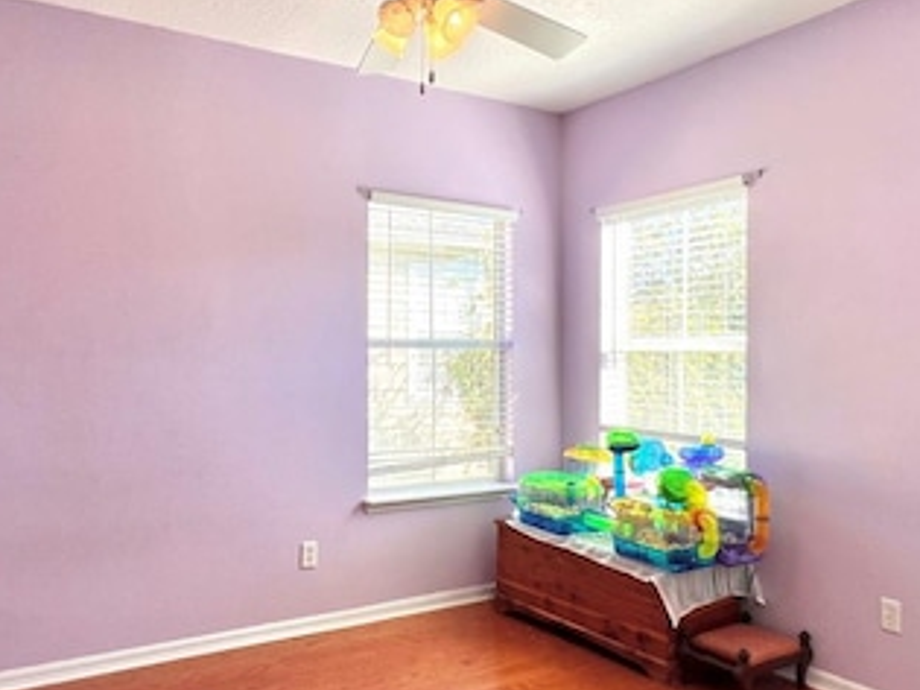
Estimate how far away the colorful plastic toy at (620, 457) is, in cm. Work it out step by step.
Edge pixels: (623, 428), (623, 497)
Actual size ≈ 31.9 cm
Size in pixels = 497 - 428 = 69 px
Focal length ≈ 830 px
Depth = focal length × actual size / size in pixels = 830 × 31.9 / 69 = 383.7 cm
